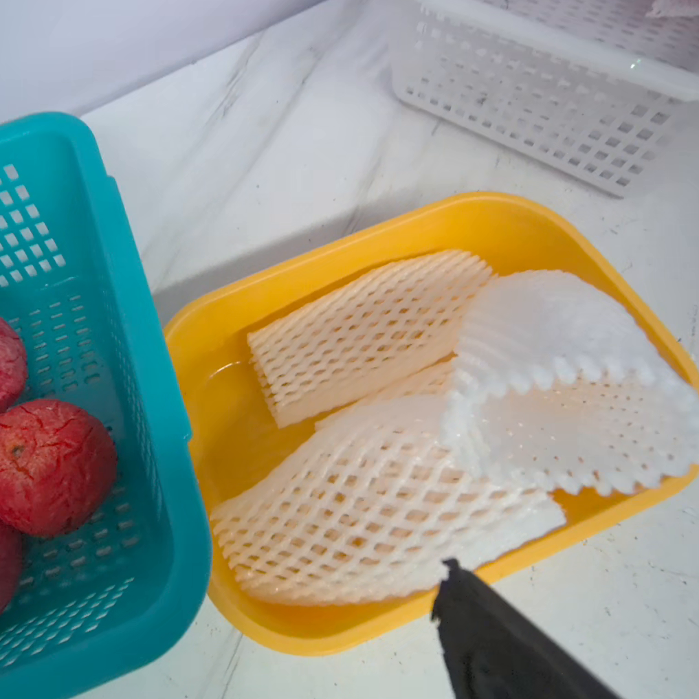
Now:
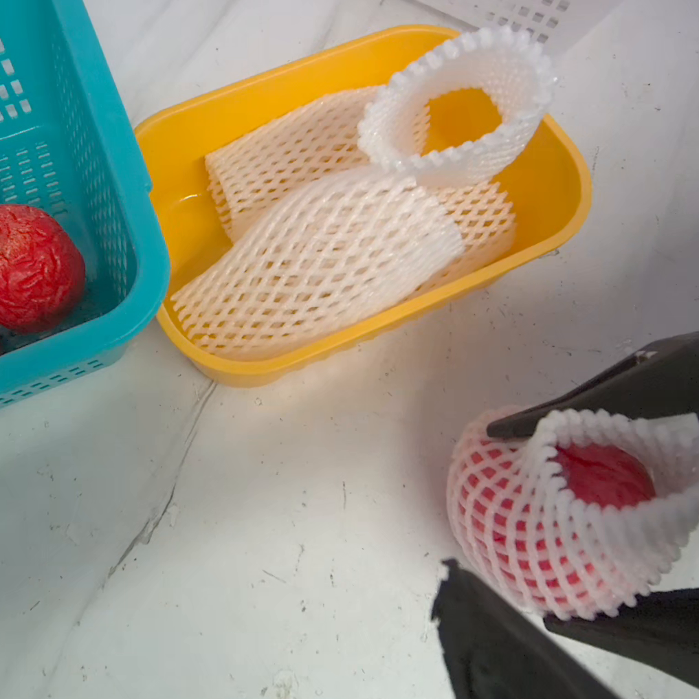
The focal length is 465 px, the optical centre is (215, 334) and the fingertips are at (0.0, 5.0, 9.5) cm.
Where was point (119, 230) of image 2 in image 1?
[151, 473]
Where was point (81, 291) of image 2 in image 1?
[112, 482]
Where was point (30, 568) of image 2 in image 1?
out of view
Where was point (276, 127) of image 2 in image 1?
[328, 307]
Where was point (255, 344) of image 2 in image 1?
[310, 588]
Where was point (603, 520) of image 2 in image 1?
out of view
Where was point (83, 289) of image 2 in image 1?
[114, 478]
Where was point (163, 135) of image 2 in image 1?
[199, 321]
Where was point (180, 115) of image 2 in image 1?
[217, 302]
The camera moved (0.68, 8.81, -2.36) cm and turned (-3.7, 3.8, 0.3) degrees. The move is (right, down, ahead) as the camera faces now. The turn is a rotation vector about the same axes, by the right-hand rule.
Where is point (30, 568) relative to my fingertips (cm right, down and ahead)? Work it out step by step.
Match in image 1: out of view, so can't triangulate
Depth: about 24.9 cm
Right of the camera: about -9.9 cm
Down from the camera: about 11.7 cm
From the fingertips = (right, down, depth) - fingertips = (-9.9, 11.7, 24.9) - (0.0, 5.0, 9.5) = (-9.9, 6.7, 15.4) cm
Between the fingers? no
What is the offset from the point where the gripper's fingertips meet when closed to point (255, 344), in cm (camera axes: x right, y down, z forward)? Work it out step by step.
Match in image 1: (310, 588)
Lens distortion: small
With the camera's turn undone = (310, 588) rotated by (3.7, -3.8, -0.3) degrees = (277, 547)
Shift in y = 547 - 344 = 203 px
Pixels from centre = 547 - 334 = 213 px
Depth = (focal length * move down - pixels from centre * move ahead) / shift = (465 * 8.81 - 213 * (-2.36)) / 203 = (4096.65 - (-502.68)) / 203 = 4599.33 / 203 = 22.7 cm
Right of the camera = (x - centre x) * depth / focal length = (255 - 215) * 22.7 / 465 = 2.0 cm
Down from the camera = (y - centre y) * depth / focal length = (344 - 334) * 22.7 / 465 = 0.5 cm
From the fingertips = (right, down, depth) - fingertips = (2.0, 0.5, 22.7) - (0.0, 5.0, 9.5) = (2.0, -4.5, 13.2) cm
Between the fingers? no
